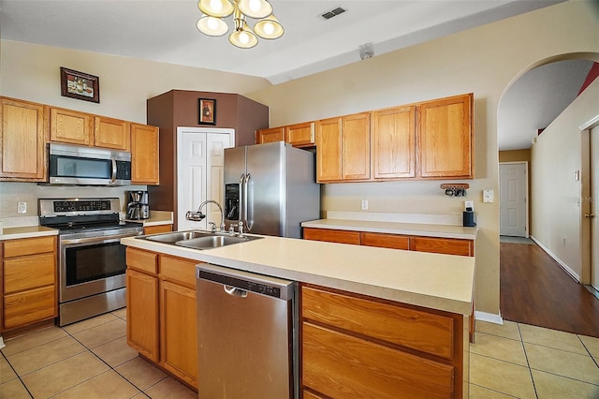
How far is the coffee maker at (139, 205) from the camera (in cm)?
369.1
